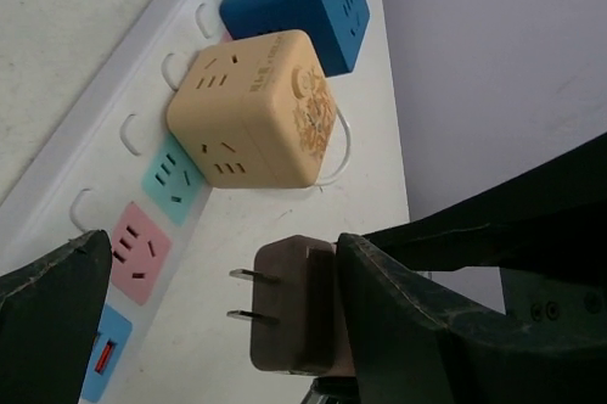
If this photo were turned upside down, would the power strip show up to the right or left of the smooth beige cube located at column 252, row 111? Right
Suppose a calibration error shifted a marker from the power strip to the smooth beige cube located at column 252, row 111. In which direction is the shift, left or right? Right
